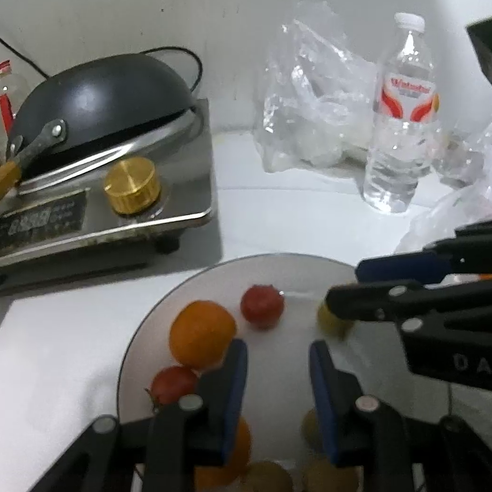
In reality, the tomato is 2.7 centimetres wide.
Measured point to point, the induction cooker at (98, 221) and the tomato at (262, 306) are 13.1 centimetres apart.
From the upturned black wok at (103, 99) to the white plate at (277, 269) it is 27.4 centimetres.
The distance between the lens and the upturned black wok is 23.4 centimetres.
